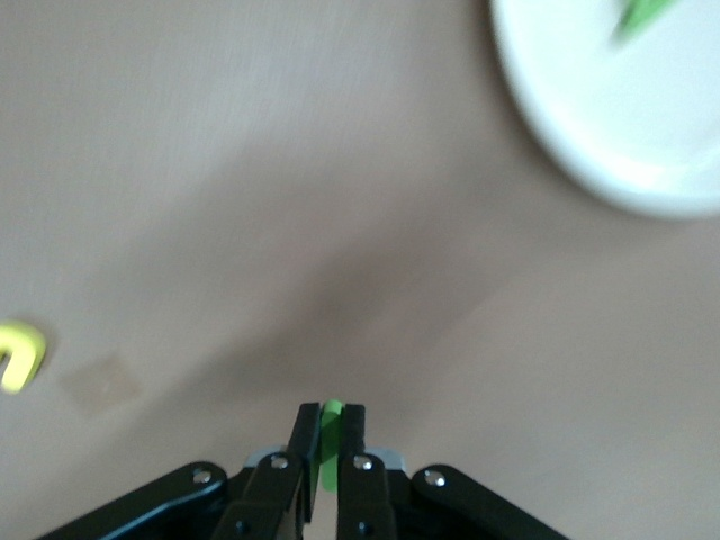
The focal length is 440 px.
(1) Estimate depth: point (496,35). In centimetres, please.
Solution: 18.4 centimetres or so.
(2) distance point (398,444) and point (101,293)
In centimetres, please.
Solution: About 16.1 centimetres, straight-line.
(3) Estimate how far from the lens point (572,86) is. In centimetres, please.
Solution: Close to 18.6 centimetres.
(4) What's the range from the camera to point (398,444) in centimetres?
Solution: I'd estimate 22.8 centimetres.
